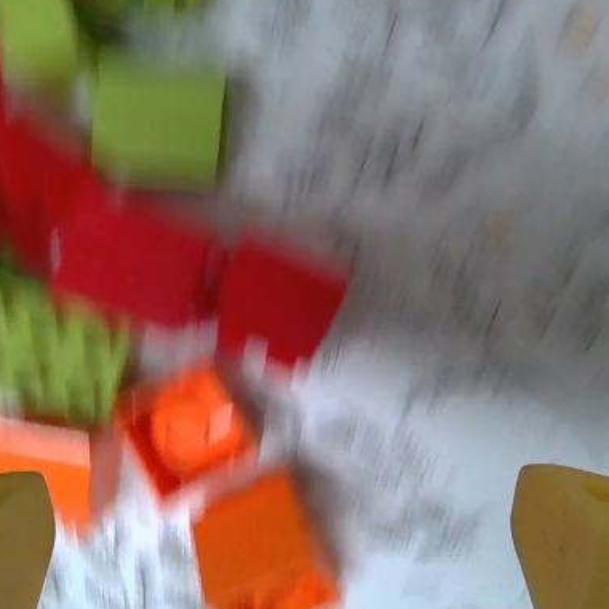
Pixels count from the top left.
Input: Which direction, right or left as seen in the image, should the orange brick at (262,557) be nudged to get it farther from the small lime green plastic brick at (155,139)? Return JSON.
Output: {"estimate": "right"}
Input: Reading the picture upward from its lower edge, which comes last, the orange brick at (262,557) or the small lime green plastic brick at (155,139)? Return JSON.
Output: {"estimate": "the small lime green plastic brick"}
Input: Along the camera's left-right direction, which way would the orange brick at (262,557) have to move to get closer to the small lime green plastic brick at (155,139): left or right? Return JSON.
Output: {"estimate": "left"}
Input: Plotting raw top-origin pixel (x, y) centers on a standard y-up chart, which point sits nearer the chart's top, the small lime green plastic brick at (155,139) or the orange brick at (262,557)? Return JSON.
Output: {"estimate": "the orange brick"}
